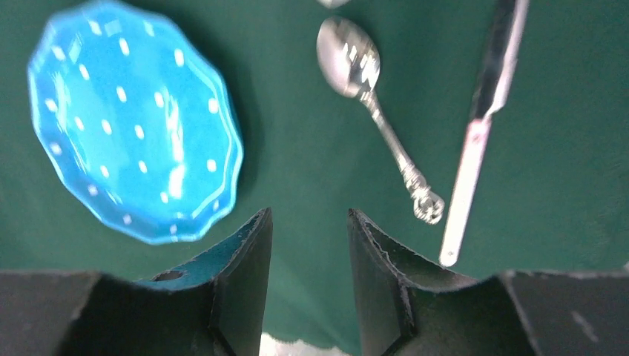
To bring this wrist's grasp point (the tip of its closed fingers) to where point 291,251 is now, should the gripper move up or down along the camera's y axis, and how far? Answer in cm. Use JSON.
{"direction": "down", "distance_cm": 4.9}

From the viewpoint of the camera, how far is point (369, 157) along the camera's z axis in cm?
24.4

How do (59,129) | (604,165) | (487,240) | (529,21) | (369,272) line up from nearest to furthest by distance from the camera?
(369,272) < (529,21) < (604,165) < (487,240) < (59,129)

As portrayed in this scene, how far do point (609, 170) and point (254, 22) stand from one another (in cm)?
26.2

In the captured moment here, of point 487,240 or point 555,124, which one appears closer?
point 555,124

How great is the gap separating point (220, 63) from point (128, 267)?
0.252m

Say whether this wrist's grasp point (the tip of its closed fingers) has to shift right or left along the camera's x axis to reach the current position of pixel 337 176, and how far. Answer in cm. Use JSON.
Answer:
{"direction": "right", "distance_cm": 2.1}

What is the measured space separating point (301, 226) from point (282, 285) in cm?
7.1

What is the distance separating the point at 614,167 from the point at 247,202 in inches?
10.57

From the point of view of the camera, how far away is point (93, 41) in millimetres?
250

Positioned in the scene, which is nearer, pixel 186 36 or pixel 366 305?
pixel 366 305

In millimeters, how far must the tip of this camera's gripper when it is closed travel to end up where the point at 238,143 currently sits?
113

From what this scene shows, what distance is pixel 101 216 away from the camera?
300 mm

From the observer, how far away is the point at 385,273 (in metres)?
0.075

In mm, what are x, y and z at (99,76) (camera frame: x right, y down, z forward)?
(-177, -85, 263)

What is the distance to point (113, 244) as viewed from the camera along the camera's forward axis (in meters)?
0.343

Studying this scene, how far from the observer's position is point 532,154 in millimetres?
218

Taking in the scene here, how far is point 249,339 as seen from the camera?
0.295 ft

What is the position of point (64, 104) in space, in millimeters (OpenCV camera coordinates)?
(-218, -65, 279)

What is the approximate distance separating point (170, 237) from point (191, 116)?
0.382ft

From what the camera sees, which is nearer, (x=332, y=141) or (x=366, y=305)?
(x=366, y=305)

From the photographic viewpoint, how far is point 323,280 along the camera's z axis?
29.6 centimetres

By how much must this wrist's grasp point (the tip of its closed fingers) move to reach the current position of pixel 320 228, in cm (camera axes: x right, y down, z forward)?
(0.8, 2.5, 12.7)

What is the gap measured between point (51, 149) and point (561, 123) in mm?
407

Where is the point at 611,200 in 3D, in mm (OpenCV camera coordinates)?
(205, 15, 218)

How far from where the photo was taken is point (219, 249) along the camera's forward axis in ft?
0.312

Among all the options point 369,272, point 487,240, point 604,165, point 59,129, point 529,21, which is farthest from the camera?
point 59,129
